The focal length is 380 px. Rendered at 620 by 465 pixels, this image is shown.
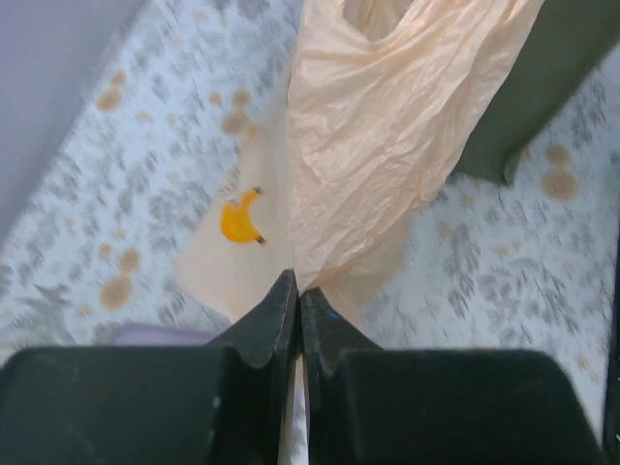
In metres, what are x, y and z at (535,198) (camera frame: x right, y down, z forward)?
(0.265, -0.043, 0.429)

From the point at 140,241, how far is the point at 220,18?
0.367 metres

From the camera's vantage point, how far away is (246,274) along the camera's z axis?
0.435m

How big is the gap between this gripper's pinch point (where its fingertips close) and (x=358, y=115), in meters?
0.066

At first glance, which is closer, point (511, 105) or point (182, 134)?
point (511, 105)

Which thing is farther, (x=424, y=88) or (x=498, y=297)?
(x=498, y=297)

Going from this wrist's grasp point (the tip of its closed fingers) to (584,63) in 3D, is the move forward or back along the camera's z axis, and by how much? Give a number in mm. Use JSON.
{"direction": "forward", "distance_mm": 130}

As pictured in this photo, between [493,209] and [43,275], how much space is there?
54.9cm

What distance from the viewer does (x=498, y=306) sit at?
39.5cm

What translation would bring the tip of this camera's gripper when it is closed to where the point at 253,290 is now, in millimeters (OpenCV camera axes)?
(-54, 43, 279)

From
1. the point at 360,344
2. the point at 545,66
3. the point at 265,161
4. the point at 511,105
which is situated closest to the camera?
the point at 360,344

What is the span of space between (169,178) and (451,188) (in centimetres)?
35.3

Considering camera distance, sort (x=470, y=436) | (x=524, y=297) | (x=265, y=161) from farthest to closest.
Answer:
(x=265, y=161) > (x=524, y=297) > (x=470, y=436)

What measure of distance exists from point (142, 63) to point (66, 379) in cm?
64.0

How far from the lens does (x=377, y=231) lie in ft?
0.440

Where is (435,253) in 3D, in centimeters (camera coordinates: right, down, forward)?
(14.8, 1.9, 42.1)

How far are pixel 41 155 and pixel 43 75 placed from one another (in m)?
0.109

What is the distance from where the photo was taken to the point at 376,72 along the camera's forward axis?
0.137 meters

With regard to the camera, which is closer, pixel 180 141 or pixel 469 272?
pixel 469 272

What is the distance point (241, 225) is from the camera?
0.457 m

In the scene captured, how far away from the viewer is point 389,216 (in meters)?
0.135

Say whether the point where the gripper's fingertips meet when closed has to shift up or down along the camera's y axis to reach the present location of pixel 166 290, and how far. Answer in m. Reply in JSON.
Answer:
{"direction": "down", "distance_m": 0.045}

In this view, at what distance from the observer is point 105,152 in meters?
0.521

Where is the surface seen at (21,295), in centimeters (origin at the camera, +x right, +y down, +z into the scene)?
(-34.6, 7.4, 46.3)

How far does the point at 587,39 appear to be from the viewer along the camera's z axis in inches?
10.49

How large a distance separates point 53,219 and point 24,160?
0.098 meters

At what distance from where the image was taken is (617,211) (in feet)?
1.356
